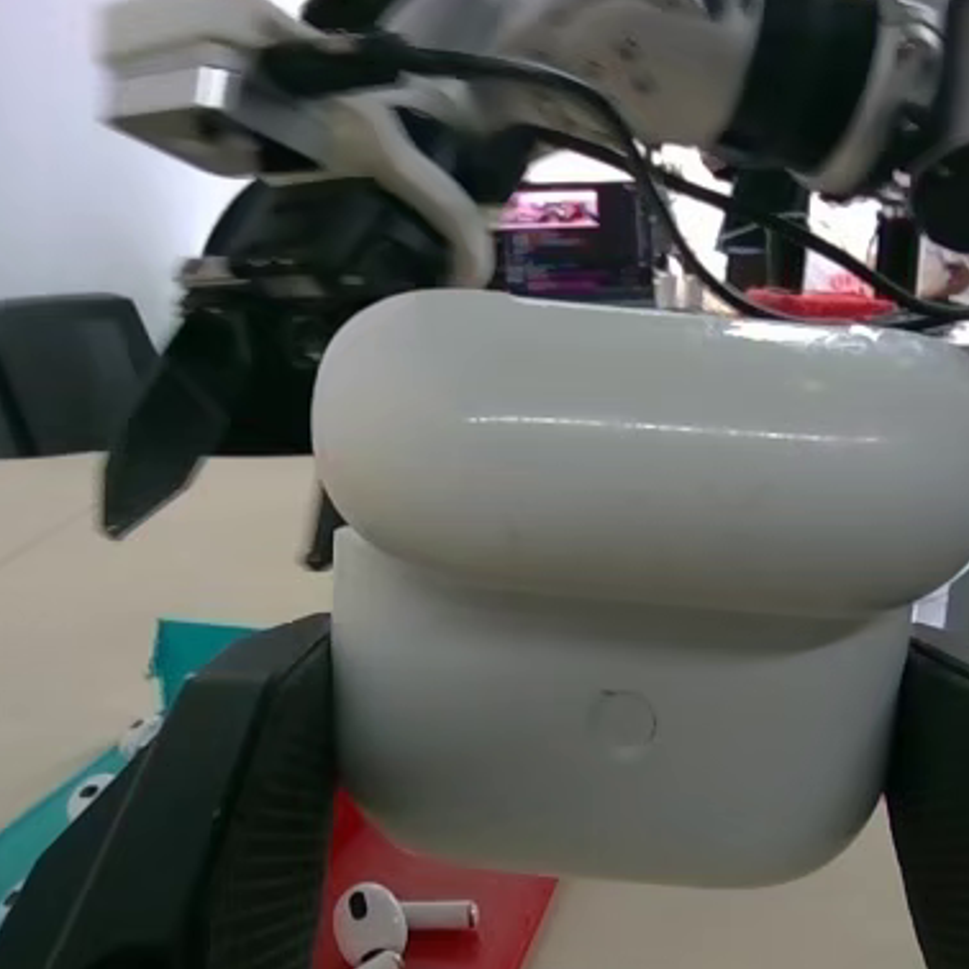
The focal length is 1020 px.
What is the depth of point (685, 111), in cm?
32.4
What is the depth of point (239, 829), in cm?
6.7
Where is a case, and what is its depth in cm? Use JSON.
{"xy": [652, 608], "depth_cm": 8.3}
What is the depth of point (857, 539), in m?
0.075
